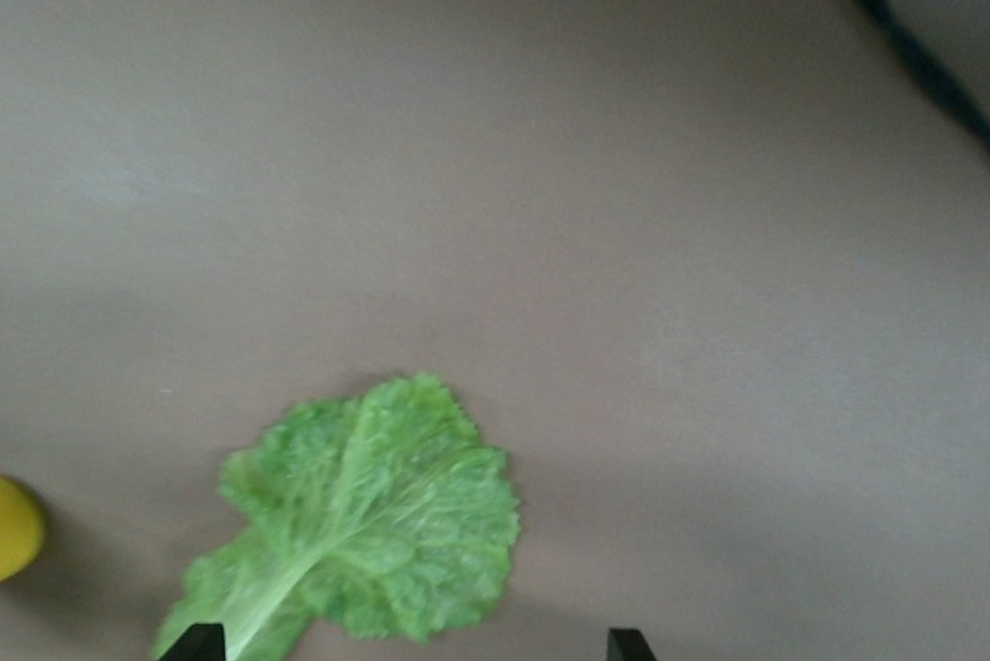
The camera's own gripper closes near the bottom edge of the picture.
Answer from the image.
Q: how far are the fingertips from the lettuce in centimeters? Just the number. 11.2
